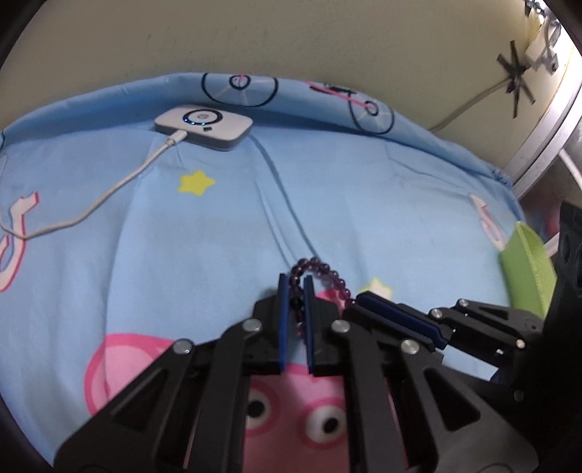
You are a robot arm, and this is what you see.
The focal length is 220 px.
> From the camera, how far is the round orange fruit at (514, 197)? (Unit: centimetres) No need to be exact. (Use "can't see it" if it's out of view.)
can't see it
> In this picture, how far from the camera is the spot at (386, 208)? (Unit: centimetres) No need to be exact.
20 centimeters
> Point to the bed sheet. (Use "can't see it" if it's out of view.)
(364, 204)
> Which is closest to the camera between the wall at (291, 40) and the spot at (218, 347)? (Use "can't see it" if it's out of view.)
the spot at (218, 347)
